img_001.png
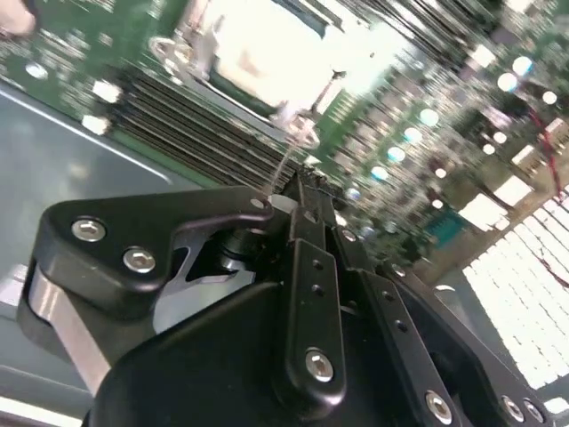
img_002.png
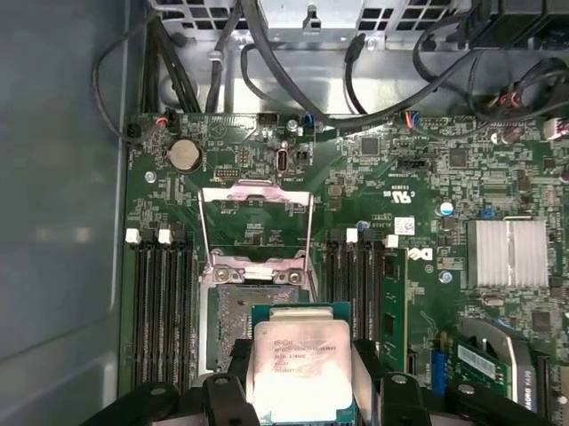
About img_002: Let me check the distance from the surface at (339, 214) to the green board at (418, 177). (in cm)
5.8
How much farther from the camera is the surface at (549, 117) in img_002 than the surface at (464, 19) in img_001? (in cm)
6.4
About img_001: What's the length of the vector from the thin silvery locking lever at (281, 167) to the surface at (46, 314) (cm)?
16.0
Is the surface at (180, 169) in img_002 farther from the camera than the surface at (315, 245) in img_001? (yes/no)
Yes.
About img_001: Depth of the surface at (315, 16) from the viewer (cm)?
16.8
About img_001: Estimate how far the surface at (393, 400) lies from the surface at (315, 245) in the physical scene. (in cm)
4.8
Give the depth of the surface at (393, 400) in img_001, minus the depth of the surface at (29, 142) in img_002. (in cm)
-8.3
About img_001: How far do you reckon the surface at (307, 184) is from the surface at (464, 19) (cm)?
11.4
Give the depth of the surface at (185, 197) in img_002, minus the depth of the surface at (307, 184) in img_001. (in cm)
8.6
